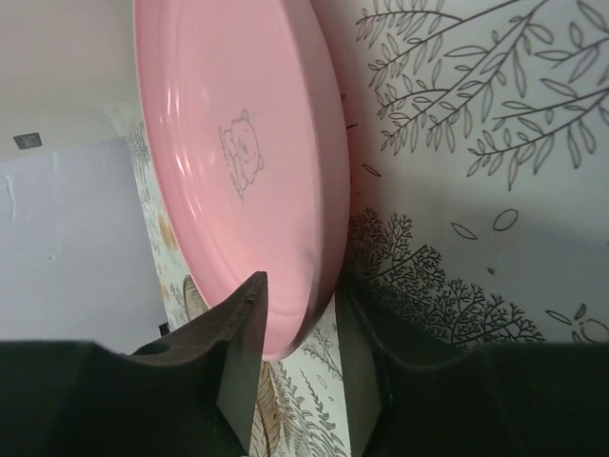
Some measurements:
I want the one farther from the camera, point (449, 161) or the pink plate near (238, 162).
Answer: The pink plate near (238, 162)
